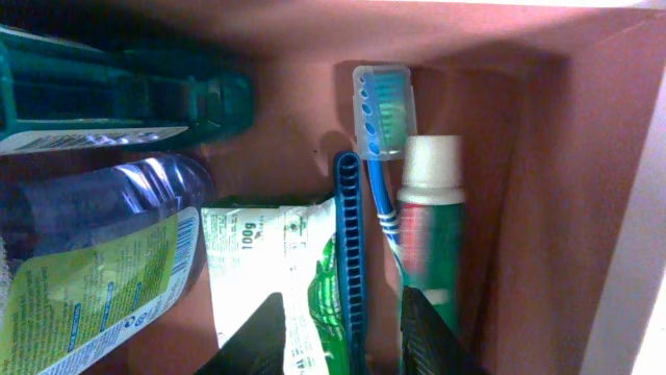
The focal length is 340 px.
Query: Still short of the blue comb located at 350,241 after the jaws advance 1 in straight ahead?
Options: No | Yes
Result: Yes
